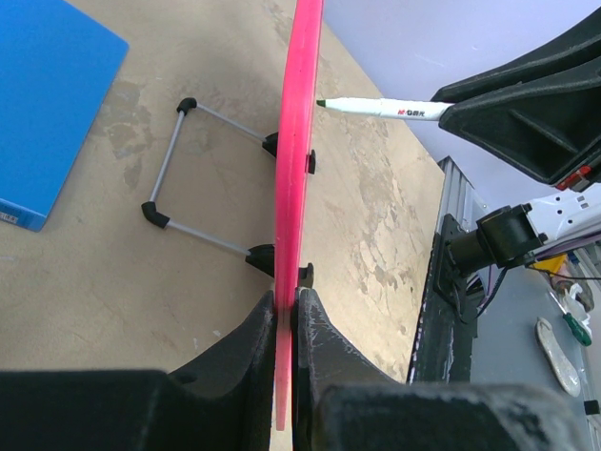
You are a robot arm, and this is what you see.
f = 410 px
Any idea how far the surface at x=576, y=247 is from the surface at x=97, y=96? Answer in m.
Approx. 0.617 meters.
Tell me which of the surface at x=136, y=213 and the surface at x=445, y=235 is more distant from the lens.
The surface at x=445, y=235.
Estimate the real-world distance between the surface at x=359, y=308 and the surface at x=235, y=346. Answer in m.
Approx. 0.401 meters.
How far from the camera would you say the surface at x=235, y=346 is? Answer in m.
Approx. 0.094 meters.
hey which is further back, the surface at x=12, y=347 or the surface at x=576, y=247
The surface at x=576, y=247.
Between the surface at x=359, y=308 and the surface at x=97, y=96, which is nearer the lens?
The surface at x=97, y=96.
